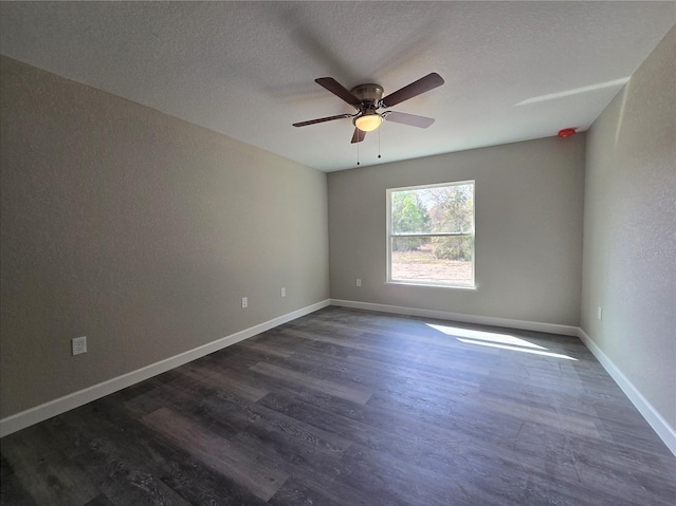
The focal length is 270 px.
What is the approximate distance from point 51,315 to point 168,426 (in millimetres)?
1132

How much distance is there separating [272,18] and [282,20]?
6 cm

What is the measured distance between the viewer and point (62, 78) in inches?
76.5

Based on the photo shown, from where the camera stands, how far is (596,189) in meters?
2.78

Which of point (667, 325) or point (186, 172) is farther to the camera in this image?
point (186, 172)

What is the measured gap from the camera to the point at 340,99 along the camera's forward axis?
2286mm

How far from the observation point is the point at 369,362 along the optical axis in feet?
8.68

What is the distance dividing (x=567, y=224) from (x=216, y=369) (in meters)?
4.15

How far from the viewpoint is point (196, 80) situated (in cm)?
202

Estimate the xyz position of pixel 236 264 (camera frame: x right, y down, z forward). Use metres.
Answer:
(-1.20, 0.14, 3.25)

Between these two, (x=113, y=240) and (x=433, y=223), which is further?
(x=433, y=223)

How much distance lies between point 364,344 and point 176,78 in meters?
2.94

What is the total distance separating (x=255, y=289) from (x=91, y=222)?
179 cm

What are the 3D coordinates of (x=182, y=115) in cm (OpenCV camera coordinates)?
(-146, -129, 257)

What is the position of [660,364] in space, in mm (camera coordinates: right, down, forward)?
(1949, 678, 1660)

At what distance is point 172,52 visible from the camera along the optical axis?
172 cm

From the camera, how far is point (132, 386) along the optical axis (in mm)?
2281

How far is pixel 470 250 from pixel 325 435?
3116 millimetres

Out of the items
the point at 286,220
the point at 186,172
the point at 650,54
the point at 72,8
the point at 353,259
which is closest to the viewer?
the point at 72,8

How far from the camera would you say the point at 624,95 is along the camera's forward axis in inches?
85.1

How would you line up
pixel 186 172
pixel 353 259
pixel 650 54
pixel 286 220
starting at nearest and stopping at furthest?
pixel 650 54, pixel 186 172, pixel 286 220, pixel 353 259

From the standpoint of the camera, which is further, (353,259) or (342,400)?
(353,259)

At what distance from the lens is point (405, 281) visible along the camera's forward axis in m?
4.35
